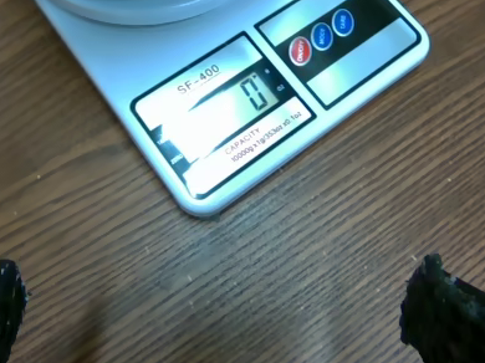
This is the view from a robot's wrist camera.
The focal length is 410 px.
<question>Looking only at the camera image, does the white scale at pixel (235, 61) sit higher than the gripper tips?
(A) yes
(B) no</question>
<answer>(A)</answer>
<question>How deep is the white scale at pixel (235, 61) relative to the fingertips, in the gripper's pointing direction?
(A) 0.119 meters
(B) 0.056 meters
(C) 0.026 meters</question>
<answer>(A)</answer>
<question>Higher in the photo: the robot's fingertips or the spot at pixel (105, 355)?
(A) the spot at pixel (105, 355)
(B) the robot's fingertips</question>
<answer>(B)</answer>
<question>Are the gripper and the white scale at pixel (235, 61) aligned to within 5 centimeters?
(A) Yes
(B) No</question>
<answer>(A)</answer>
